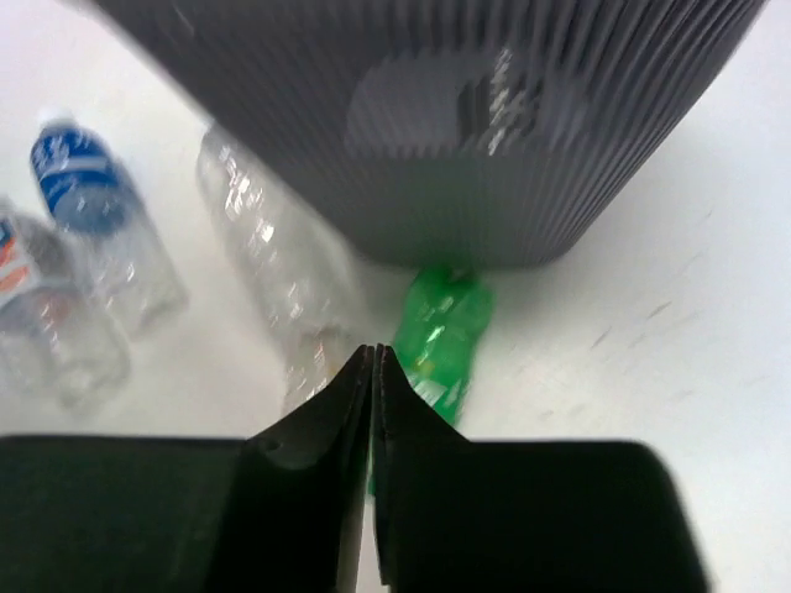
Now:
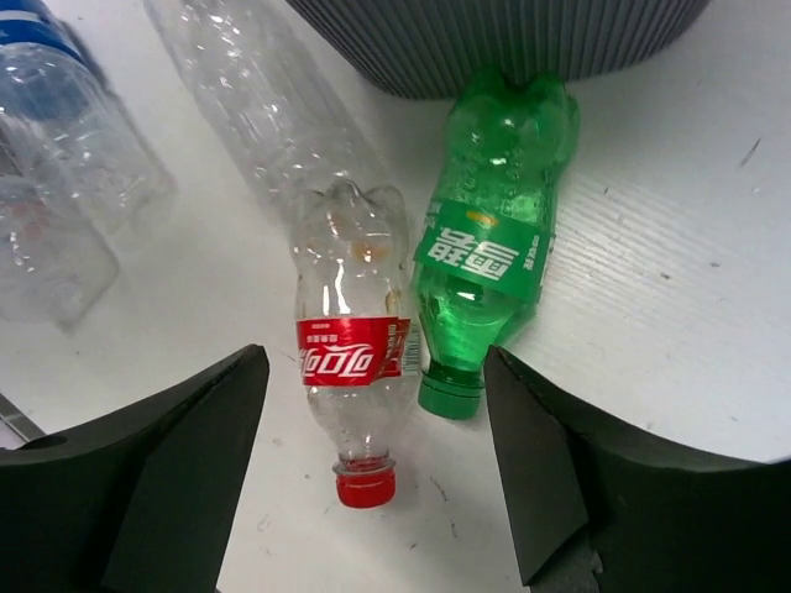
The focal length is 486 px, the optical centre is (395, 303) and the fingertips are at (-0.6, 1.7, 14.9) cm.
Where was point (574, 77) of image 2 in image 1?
[493, 269]
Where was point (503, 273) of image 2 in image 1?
[436, 401]
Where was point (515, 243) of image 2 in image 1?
[445, 383]
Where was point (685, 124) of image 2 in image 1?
[563, 312]
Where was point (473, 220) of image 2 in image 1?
[419, 364]
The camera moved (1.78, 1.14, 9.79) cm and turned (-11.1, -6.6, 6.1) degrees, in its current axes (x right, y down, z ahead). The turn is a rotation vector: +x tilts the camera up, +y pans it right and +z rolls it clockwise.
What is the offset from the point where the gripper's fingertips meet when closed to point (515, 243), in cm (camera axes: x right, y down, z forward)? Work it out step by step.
Match in image 1: (445, 383)
Lens distortion: small
With the camera's turn undone = (445, 383) rotated by (11.1, 6.6, -6.1) degrees = (505, 280)
Parallax in y = 280 - 243 = 37 px
Pixels from centre = 280 - 303 = -23 px
Depth = (focal length * move down - pixels from centre * move ahead) / parallax = (486 * 1.14 - (-23) * 9.79) / 37 = (554.04 - (-225.17)) / 37 = 779.21 / 37 = 21.1 cm
Right of the camera = (x - centre x) * depth / focal length = (515 - 395) * 21.1 / 486 = 5.2 cm
Down from the camera = (y - centre y) * depth / focal length = (243 - 303) * 21.1 / 486 = -2.6 cm
Offset = (right, down, depth) - fingertips = (5.2, -2.6, 21.1) - (-0.6, 1.7, 14.9) = (5.8, -4.3, 6.2) cm
Between the fingers? no
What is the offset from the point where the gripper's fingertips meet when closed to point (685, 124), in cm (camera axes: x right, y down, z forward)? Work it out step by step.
Match in image 1: (563, 312)
Lens distortion: small
With the camera's turn undone = (563, 312) rotated by (11.1, 6.6, -6.1) degrees = (627, 193)
Parallax in y = 193 - 124 = 69 px
Pixels from centre = 193 - 303 = -110 px
Depth = (focal length * move down - pixels from centre * move ahead) / parallax = (486 * 1.14 - (-110) * 9.79) / 69 = (554.04 - (-1076.9)) / 69 = 1630.94 / 69 = 23.6 cm
Right of the camera ≈ 14.3 cm
Down from the camera ≈ -8.9 cm
Offset = (right, down, depth) - fingertips = (14.3, -8.9, 23.6) - (-0.6, 1.7, 14.9) = (14.9, -10.6, 8.7) cm
Between the fingers? no
